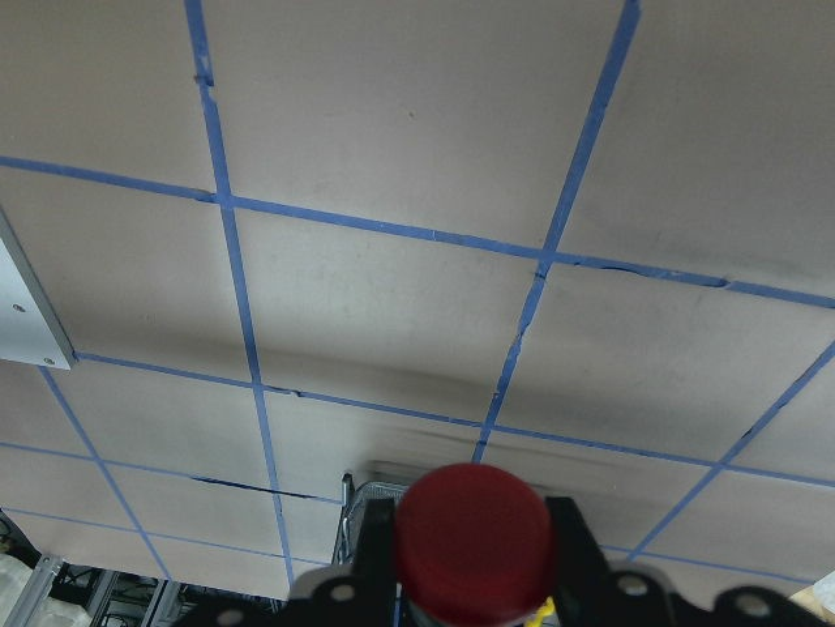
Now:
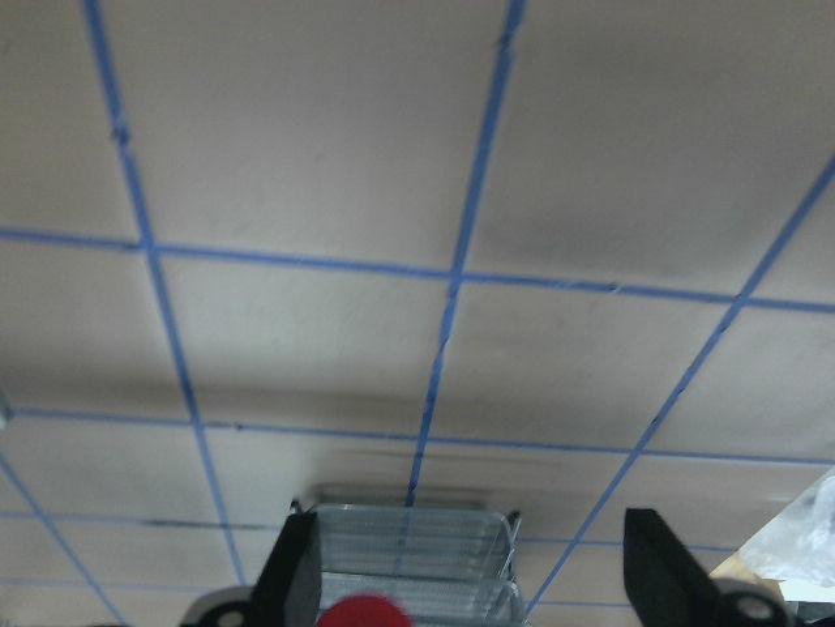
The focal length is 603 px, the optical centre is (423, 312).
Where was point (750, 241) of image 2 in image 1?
out of view
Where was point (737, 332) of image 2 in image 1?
out of view
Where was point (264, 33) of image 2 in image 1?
out of view
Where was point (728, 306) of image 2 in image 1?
out of view
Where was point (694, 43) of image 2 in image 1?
out of view
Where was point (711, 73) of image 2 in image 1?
out of view
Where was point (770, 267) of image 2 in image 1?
out of view
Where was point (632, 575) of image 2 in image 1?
on the gripper
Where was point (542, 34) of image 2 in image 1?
out of view
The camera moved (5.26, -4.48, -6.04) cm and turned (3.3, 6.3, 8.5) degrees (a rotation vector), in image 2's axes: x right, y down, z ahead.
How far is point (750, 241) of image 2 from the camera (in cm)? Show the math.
Same point in image 1: out of view, so can't triangulate
Estimated depth ≈ 45.2 cm
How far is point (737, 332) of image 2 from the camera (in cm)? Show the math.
Same point in image 1: out of view, so can't triangulate
Estimated depth ≈ 52.2 cm
